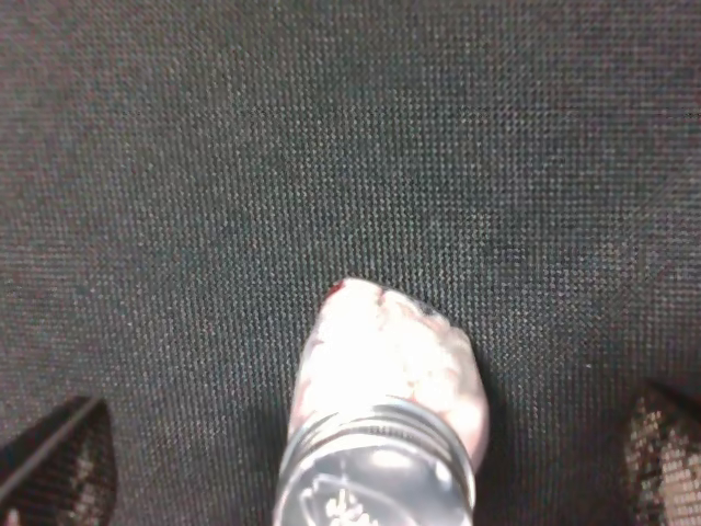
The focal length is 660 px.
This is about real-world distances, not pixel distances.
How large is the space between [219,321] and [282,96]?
0.06 metres

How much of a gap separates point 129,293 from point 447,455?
0.368ft

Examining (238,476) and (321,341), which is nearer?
(321,341)

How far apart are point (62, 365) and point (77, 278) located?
26 mm

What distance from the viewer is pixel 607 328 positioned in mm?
176

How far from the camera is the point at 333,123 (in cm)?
17.0

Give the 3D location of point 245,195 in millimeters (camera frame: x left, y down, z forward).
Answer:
(27, -19, 175)

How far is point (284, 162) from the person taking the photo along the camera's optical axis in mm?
173

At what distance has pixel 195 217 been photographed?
0.18m

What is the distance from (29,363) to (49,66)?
3.26 inches

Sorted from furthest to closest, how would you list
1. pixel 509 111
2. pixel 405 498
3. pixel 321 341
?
pixel 509 111 → pixel 321 341 → pixel 405 498

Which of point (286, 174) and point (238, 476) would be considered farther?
point (238, 476)

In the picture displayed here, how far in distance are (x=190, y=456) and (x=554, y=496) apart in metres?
0.10

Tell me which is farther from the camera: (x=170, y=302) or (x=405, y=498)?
(x=170, y=302)

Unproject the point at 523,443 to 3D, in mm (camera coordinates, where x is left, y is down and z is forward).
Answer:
(-49, 49, 185)

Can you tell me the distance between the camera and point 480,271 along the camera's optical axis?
175 mm

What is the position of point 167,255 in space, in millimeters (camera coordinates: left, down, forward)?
(49, -3, 181)

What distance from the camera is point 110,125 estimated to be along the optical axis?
0.571 feet

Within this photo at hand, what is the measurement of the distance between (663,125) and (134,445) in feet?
0.55

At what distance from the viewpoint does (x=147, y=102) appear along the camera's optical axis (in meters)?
0.17

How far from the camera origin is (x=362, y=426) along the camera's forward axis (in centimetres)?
10.3

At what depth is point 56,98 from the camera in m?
0.17

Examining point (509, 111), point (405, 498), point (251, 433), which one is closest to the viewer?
point (405, 498)
